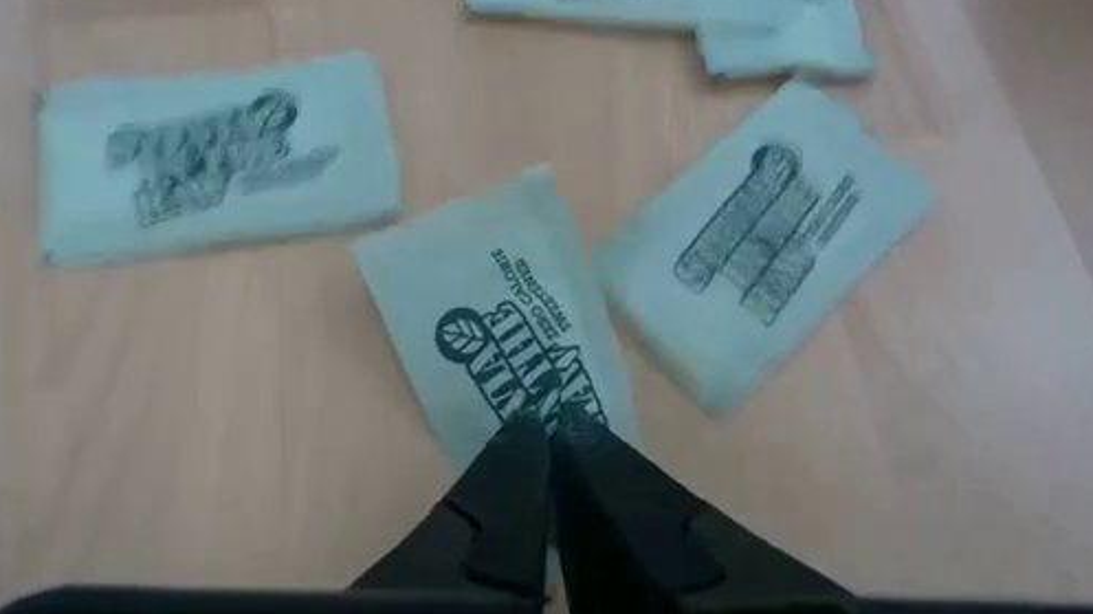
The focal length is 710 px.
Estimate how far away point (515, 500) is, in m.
0.074
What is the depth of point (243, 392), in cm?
10.7
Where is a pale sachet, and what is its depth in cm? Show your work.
Pixel: (742, 254)
Endpoints: (689, 170), (831, 312)
Span in the image = sqrt((831 - 689)**2 + (312 - 170)**2) = 201 px
Real span ~ 3.2 cm
Depth = focal length * real span / span in the image = 710 * 3.2 / 201 = 11.3 cm
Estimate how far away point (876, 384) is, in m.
0.111
